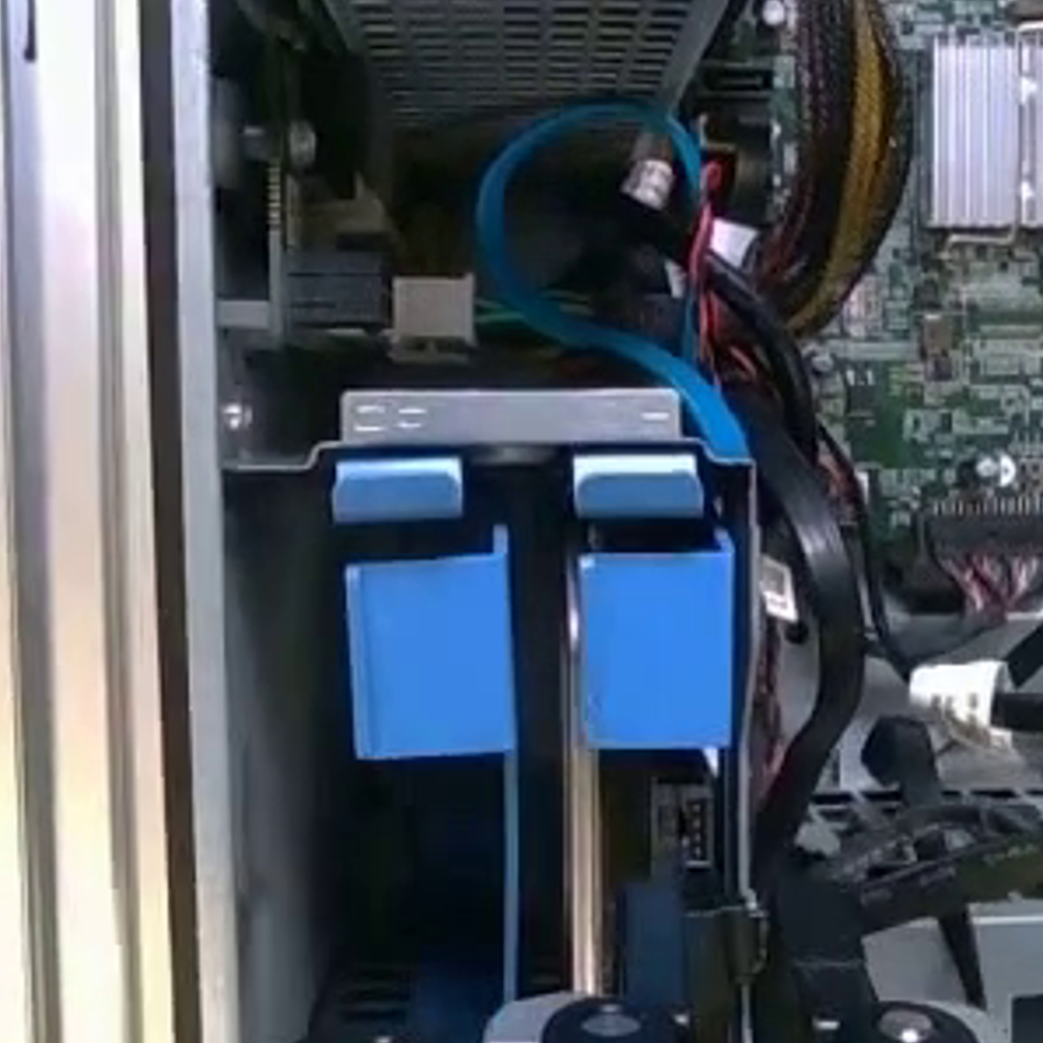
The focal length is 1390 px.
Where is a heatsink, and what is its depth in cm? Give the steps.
Location: (1023, 120)
Endpoints: (1025, 33), (1025, 229)
Apparent span = 229 - 33 = 196 px
Actual span ≈ 4.4 cm
Distance from the camera = focal length × actual span / apparent span = 1390 × 4.4 / 196 = 31.2 cm
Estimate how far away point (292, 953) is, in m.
0.232
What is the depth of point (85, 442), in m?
0.329
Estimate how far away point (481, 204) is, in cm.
24.0
